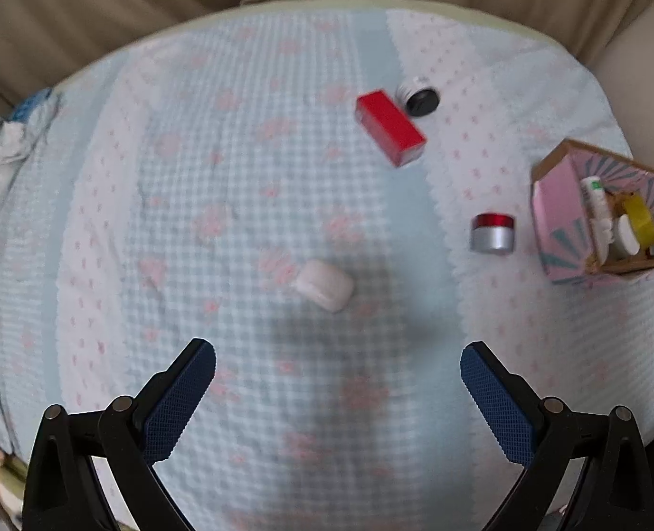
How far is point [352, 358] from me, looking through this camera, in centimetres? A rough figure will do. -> 30 cm
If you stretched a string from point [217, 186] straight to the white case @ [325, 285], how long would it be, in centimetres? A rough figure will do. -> 19 cm
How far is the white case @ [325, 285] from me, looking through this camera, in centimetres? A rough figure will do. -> 31 cm
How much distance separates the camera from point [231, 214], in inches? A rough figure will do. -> 13 in
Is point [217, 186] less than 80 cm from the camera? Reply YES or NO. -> YES
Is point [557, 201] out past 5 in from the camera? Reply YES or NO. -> YES
